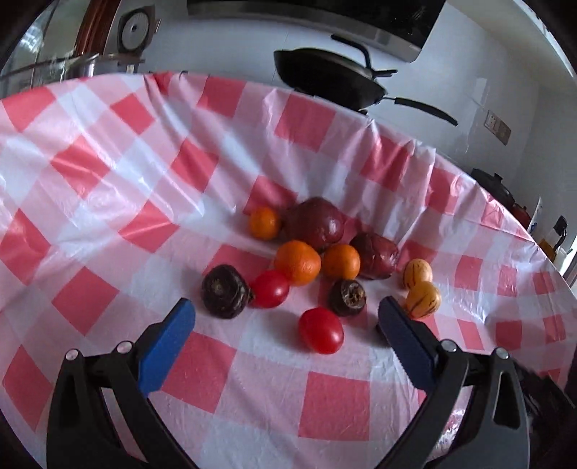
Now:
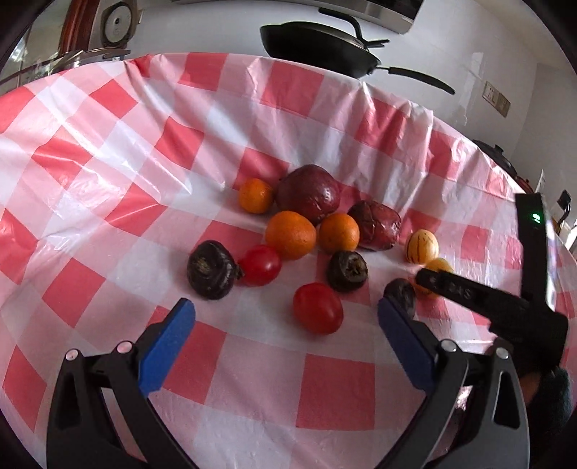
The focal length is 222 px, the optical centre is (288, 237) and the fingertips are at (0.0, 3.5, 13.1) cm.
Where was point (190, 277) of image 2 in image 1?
[204, 296]
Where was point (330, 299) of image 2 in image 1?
[332, 323]
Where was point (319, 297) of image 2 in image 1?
[322, 321]
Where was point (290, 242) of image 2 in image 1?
[297, 269]
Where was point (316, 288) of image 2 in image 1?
[319, 312]
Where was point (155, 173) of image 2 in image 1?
[170, 192]
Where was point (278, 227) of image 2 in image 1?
[287, 255]
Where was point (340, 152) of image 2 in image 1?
[346, 185]
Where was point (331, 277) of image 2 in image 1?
[333, 303]
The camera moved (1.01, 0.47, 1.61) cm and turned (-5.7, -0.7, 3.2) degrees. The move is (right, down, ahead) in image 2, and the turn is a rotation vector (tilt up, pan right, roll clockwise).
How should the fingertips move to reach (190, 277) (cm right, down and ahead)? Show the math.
In image 1: (204, 296)
Lens distortion: small
Without the rotation = (204, 296) rotated by (5.7, 0.7, -3.2) degrees = (212, 277)
Shift in x = 212 - 190 = 22 px
Pixels from centre = 212 - 288 = -76 px
Depth = (focal length * move right - pixels from centre * move ahead) / shift = (222 * 1.01 - (-76) * 1.61) / 22 = (224.22 - (-122.36)) / 22 = 346.58 / 22 = 15.8 cm
Right of the camera ≈ -7.5 cm
Down from the camera ≈ 3.0 cm
Offset = (right, down, depth) - fingertips = (-7.5, 3.0, 15.8) - (0.0, 3.5, 13.1) = (-7.5, -0.5, 2.7) cm
Would closing now pinch that exact spot? no
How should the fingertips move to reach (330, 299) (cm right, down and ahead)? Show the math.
In image 1: (332, 323)
Lens distortion: small
Without the rotation = (332, 323) rotated by (5.7, 0.7, -3.2) degrees = (337, 296)
Shift in x = 337 - 330 = 7 px, too small to triangulate
Depth ≈ 14.7 cm
Right of the camera ≈ 2.9 cm
Down from the camera ≈ 4.3 cm
Offset = (right, down, depth) - fingertips = (2.9, 4.3, 14.7) - (0.0, 3.5, 13.1) = (2.9, 0.8, 1.6) cm
Would closing now pinch that exact spot? maybe
